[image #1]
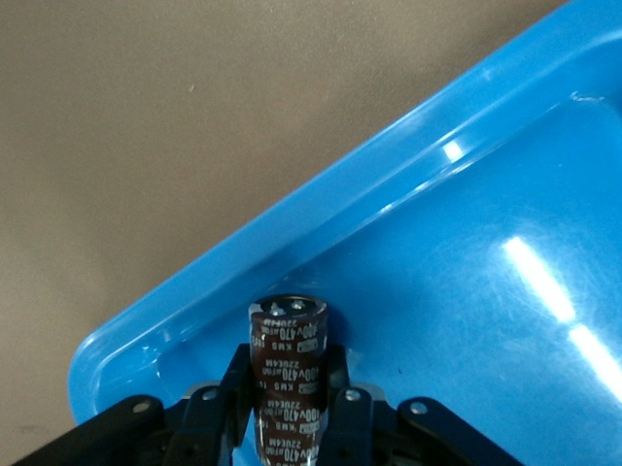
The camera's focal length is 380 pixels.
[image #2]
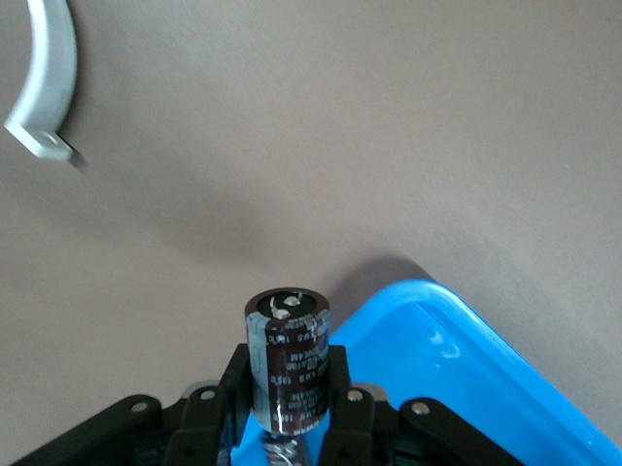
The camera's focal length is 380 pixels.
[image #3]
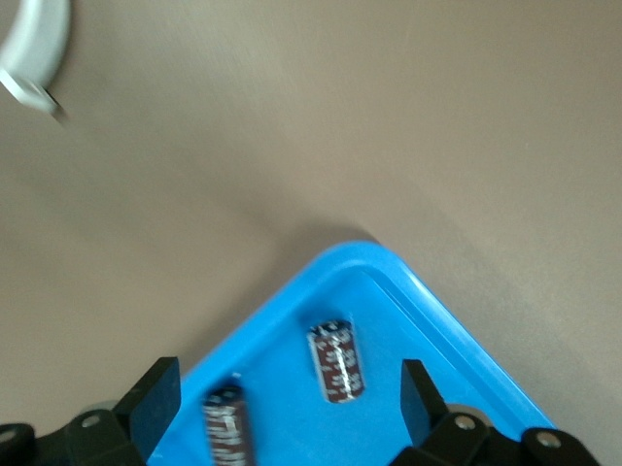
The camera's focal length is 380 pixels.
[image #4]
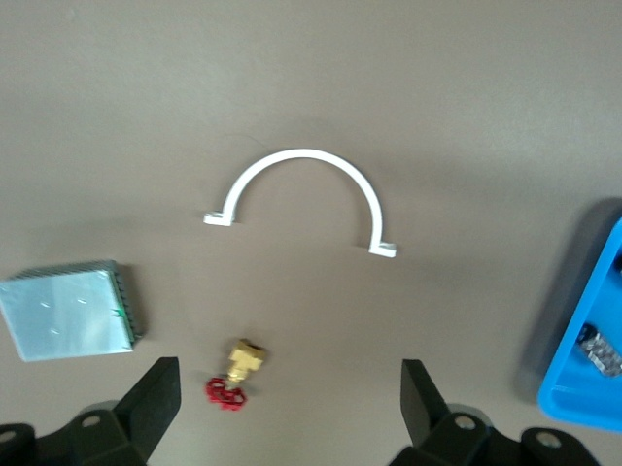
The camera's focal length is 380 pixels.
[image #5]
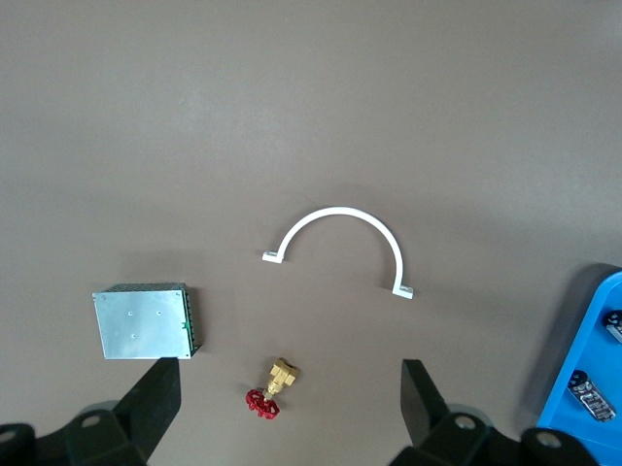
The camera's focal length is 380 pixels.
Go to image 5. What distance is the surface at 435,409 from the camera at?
11.5 centimeters
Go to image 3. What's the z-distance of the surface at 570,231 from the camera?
24.5 centimeters
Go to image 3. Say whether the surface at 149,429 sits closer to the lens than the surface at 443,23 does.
yes
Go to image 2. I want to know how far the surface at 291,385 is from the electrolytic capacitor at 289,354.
1.2 centimeters
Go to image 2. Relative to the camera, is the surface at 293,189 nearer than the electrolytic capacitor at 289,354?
no
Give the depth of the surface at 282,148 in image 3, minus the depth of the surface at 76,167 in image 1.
7.7 centimeters
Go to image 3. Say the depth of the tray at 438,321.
22.6 centimeters
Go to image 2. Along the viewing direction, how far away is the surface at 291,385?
12.9 centimeters
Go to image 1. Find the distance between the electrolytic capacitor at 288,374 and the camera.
13.1 centimeters
